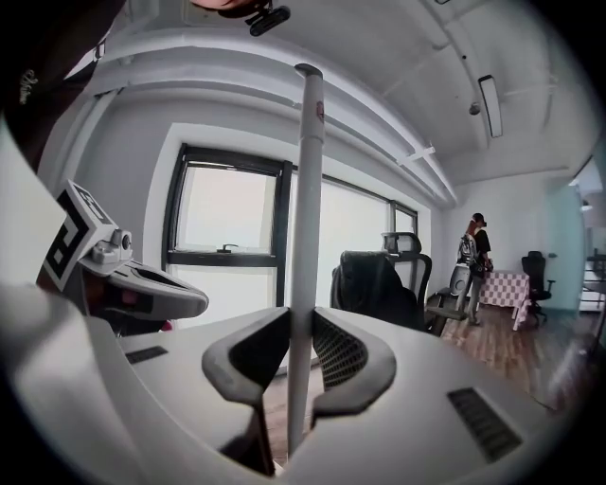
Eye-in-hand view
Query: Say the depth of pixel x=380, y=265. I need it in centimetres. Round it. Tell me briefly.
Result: Approximately 100cm.
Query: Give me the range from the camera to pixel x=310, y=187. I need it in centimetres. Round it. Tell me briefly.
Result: About 10cm.
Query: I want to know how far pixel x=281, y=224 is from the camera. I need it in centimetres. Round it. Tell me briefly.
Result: I'd say 120cm.
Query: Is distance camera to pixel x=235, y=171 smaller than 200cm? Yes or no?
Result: Yes.
